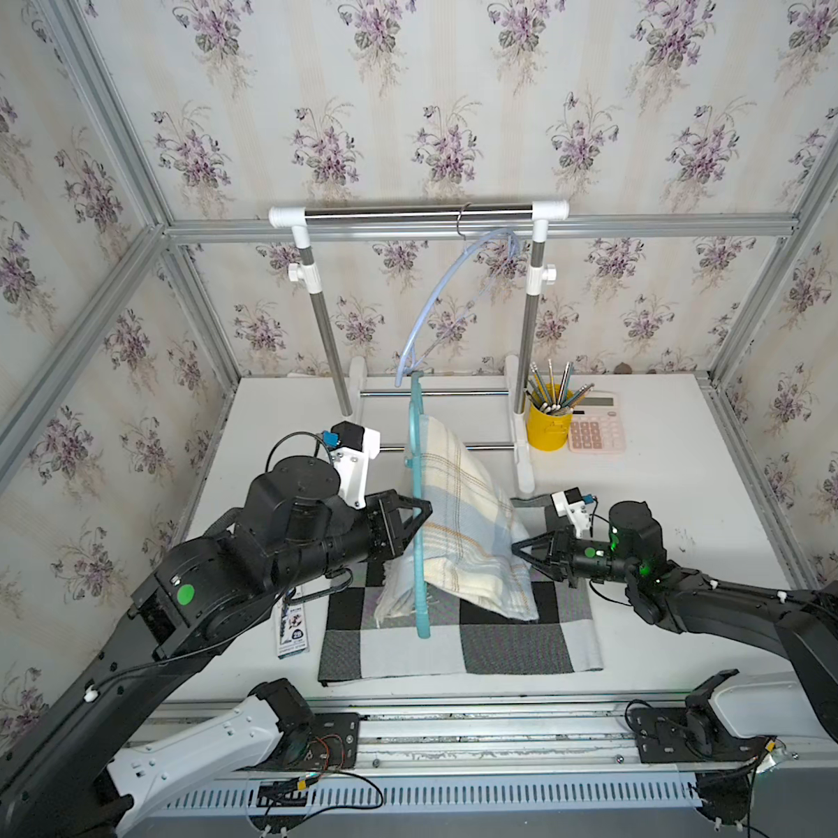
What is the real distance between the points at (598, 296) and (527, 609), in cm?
70.5
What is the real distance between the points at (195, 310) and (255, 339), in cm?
14.6
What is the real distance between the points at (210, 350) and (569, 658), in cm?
98.1
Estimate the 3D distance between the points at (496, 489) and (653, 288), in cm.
61.5
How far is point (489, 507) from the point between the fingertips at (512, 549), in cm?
9.4
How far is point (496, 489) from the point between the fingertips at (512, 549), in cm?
10.1
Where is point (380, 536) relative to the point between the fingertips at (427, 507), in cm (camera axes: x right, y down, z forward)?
-4.0, 1.3, -9.7
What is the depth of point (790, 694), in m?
0.516
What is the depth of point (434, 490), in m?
0.695
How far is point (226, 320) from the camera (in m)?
1.150
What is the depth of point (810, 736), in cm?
51.0
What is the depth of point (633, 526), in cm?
68.1
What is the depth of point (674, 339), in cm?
121.0
